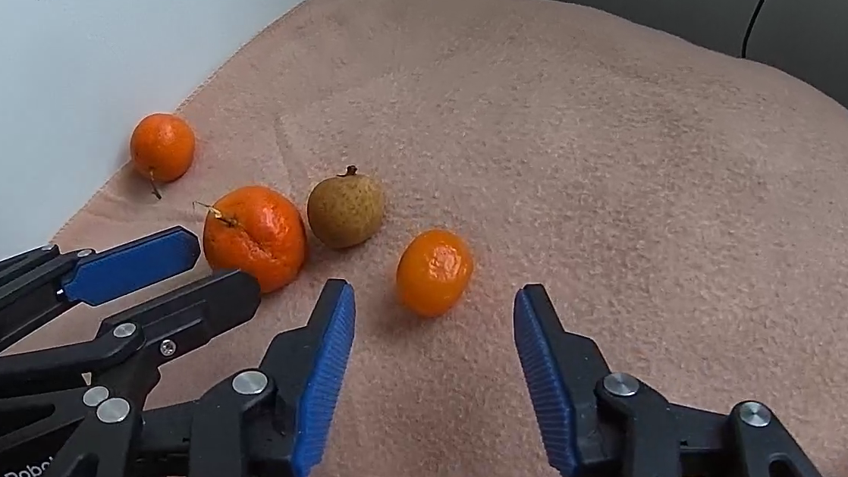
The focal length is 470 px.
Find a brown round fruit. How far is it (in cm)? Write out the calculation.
Location: (343, 208)
Edge pixels: (312, 228), (382, 189)
Apparent size = sqrt((382 - 312)^2 + (228 - 189)^2) = 80 px
Physical size ≈ 3.0 cm
Distance = focal length * physical size / apparent size = 470 * 3.0 / 80 = 17.6 cm
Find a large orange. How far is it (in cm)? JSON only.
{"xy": [251, 229], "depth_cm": 15.8}
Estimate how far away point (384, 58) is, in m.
0.243
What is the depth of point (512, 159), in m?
0.181
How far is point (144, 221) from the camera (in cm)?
21.3
